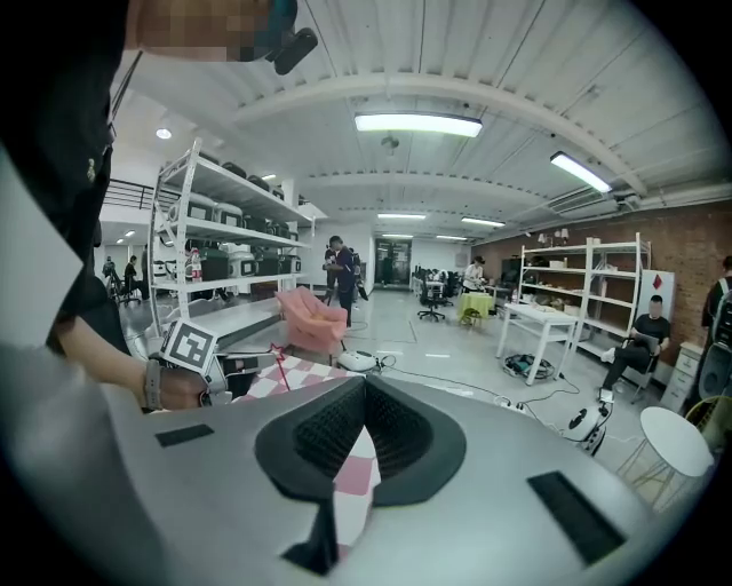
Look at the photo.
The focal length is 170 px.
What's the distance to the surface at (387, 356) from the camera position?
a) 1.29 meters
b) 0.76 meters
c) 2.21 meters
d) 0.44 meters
c
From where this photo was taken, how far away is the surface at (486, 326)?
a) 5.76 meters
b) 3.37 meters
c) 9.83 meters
b
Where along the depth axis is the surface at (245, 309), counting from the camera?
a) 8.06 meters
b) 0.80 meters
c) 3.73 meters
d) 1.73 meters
d
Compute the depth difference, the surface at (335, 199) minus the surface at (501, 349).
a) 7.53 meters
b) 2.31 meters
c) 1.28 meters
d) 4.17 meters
b
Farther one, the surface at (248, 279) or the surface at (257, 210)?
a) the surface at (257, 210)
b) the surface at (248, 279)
a
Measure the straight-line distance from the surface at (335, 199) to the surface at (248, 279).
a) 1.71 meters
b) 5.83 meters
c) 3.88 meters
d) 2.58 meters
c
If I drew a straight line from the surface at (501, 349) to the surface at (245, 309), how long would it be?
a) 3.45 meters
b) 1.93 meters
a
